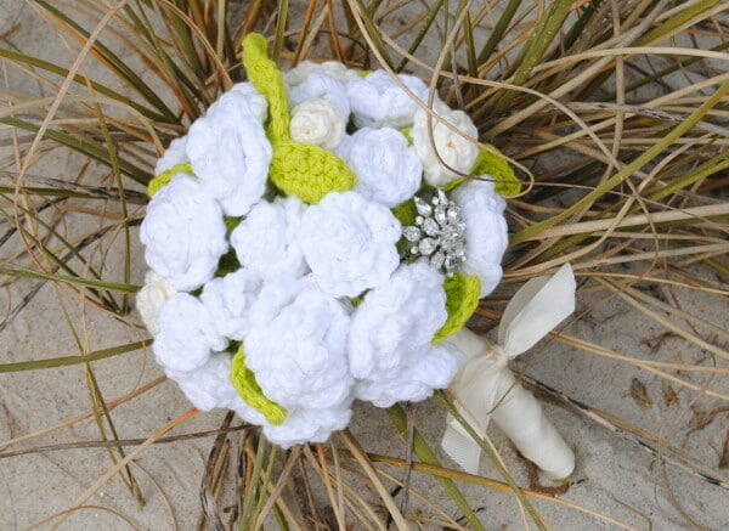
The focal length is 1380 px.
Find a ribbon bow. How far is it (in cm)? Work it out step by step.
Pixel: (499, 383)
Edges: (475, 473), (536, 278)
Span in the image = sqrt((536 - 475)^2 + (473 - 278)^2) = 204 px
True span ≈ 12.4 cm
Distance from the camera = focal length * true span / span in the image = 1380 * 12.4 / 204 = 83.9 cm
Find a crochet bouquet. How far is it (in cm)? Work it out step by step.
Pixel: (320, 246)
Edges: (199, 406), (425, 89)
Span in the image = sqrt((425 - 199)^2 + (406 - 89)^2) = 389 px
True span ≈ 20.7 cm
Distance from the camera = focal length * true span / span in the image = 1380 * 20.7 / 389 = 73.4 cm
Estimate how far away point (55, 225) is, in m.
0.951
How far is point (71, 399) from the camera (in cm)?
92.7
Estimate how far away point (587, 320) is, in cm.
95.4
